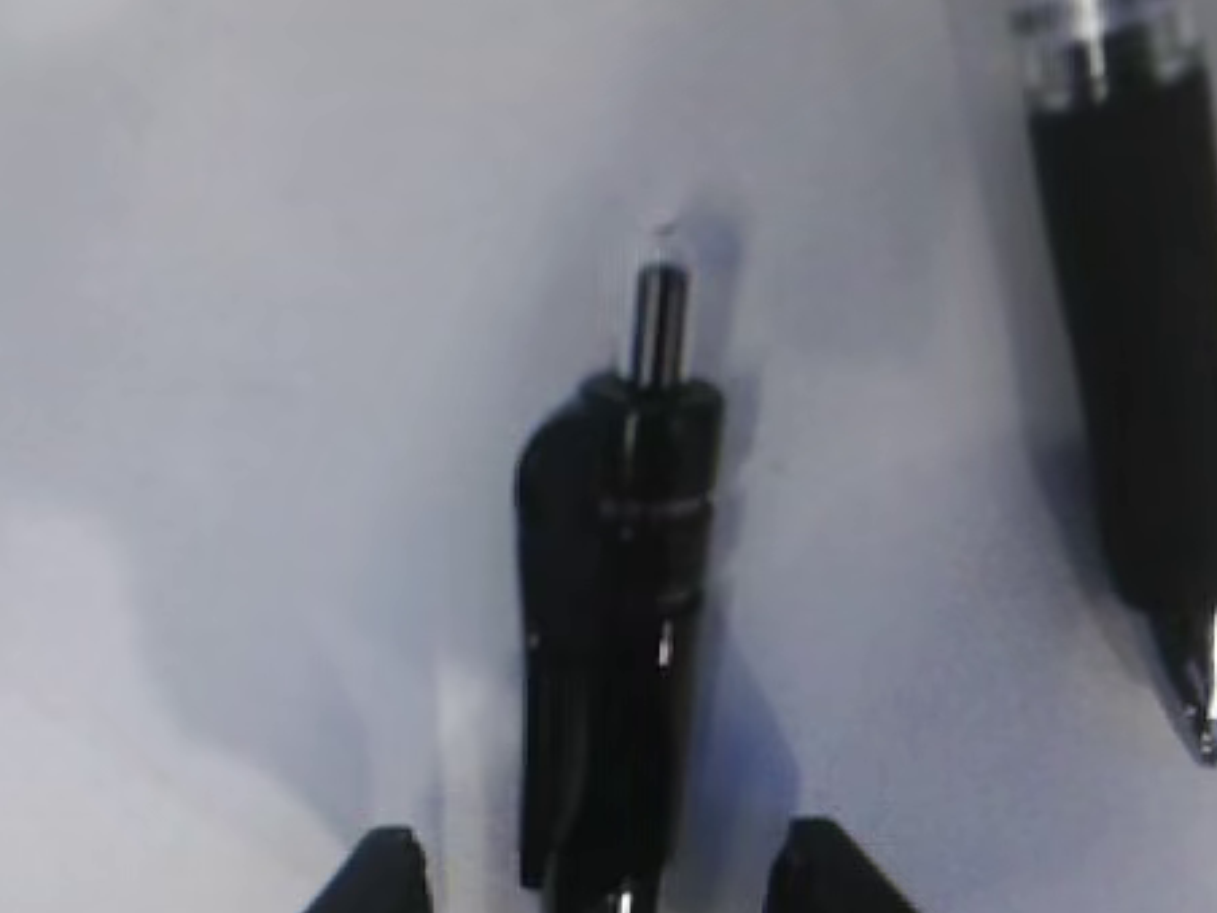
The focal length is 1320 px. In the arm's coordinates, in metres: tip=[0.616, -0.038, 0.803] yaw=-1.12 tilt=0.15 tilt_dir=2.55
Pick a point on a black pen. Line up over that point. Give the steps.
Black pen: at (1118, 84)
Where the gripper would land: (587, 861)
Error right in the image ≈ 0.035 m
Error up in the image ≈ 0.068 m
Image right, in the arm's axes = (cos(yaw), sin(yaw)) = (cos(-1.12), sin(-1.12)) = (0.436, -0.900)
Image up, in the arm's axes = (-sin(yaw), cos(yaw)) = (0.900, 0.436)
Move = error right * image right + error up * image up = 0.035 * (0.436, -0.900) + 0.068 * (0.900, 0.436) = (0.076, -0.002) m
Target = tip + move = (0.616, -0.038) + (0.076, -0.002) = (0.692, -0.040) m
Length of the move = sqrt(0.076^2 + (-0.002)^2) = 0.076 m
Lined up to begin with (within 0.02 m)? 0.076 >= 0.02, so no
